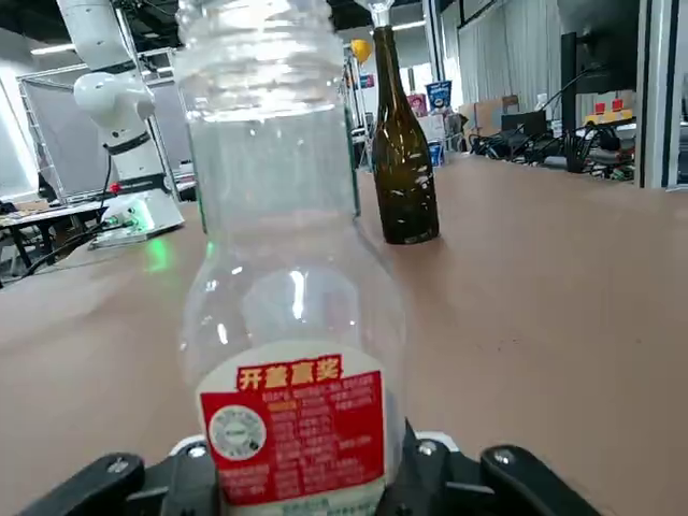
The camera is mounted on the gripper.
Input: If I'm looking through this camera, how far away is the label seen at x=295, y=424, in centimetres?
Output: Estimated at 9 cm.
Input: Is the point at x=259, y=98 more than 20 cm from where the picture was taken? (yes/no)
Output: No
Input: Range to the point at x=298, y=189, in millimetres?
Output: It's about 102 mm away.
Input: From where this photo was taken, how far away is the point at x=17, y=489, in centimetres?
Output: Somewhere near 26 cm.
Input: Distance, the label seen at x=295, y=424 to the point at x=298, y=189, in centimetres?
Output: Roughly 5 cm.
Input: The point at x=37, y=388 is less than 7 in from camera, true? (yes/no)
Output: No
